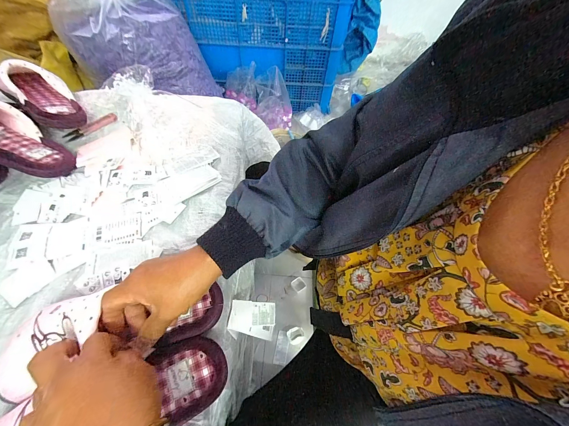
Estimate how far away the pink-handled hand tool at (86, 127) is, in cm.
49.1
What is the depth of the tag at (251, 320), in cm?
41.3
